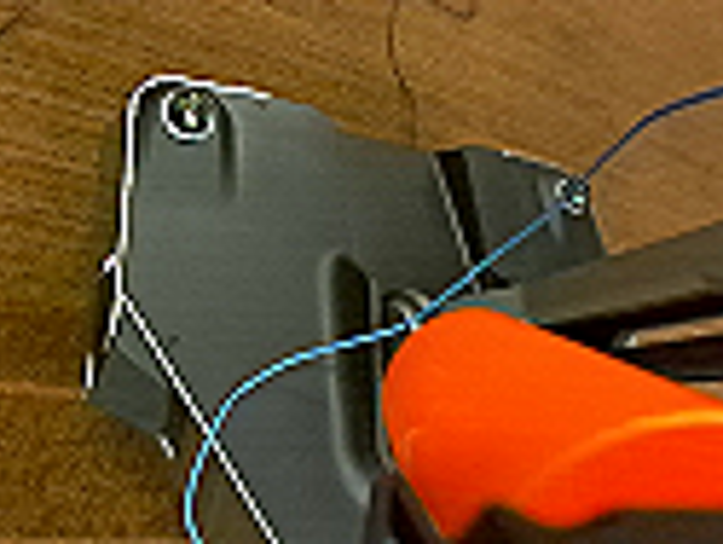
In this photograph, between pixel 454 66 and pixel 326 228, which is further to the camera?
pixel 454 66

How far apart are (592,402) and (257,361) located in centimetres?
35.9

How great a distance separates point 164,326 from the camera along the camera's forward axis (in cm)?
42.5

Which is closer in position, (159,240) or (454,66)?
(159,240)

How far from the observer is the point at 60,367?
0.62 m

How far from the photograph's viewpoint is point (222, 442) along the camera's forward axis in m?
0.41

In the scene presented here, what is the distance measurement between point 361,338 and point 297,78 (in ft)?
1.68

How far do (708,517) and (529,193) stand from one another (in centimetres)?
69.3

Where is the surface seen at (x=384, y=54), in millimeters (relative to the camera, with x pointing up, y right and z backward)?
(379, 39, -921)

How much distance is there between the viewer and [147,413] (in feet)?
1.56

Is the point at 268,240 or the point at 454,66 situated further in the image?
the point at 454,66

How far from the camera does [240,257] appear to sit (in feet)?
1.59

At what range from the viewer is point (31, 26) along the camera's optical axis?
678 mm

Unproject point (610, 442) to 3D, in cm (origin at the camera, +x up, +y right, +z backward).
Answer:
(-3.6, 5.2, -11.4)

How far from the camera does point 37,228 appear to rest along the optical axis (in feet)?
2.06

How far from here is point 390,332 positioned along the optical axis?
1.513 ft

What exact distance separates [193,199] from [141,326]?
0.445ft
